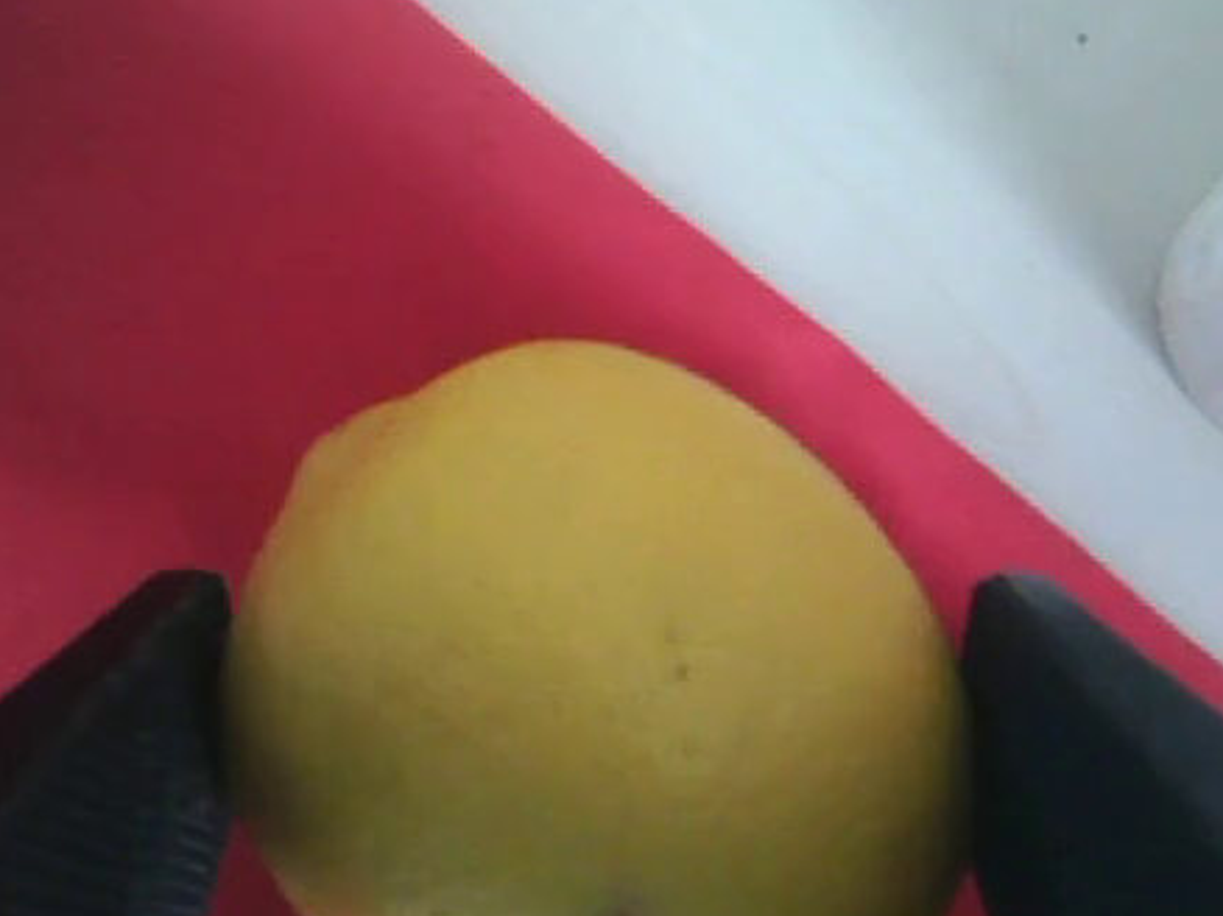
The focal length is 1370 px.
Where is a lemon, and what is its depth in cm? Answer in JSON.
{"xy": [593, 707], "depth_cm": 9.8}
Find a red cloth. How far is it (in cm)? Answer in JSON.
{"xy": [104, 185], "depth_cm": 14.7}
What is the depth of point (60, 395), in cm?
14.5
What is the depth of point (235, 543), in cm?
14.5
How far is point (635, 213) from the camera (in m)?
0.15
